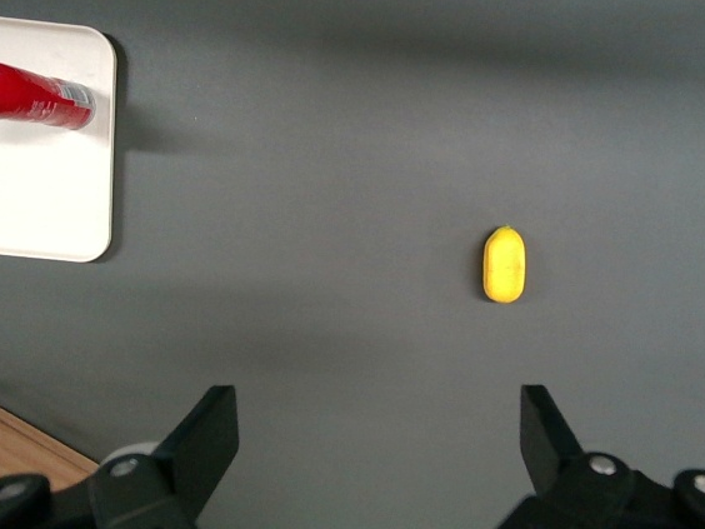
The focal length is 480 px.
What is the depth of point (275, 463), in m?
0.601
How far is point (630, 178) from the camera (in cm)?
57.1
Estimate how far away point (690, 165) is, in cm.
57.2
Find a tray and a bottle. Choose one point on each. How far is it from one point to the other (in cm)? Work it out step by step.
Tray: at (73, 198), depth: about 55.8 cm
Bottle: at (46, 100), depth: about 47.1 cm
Offset in the image plane: about 9.7 cm
Depth offset = 55.8 - 47.1 = 8.7 cm
Distance = sqrt(offset in the image plane^2 + depth offset^2) = sqrt(9.7^2 + 8.7^2) = 13.0 cm
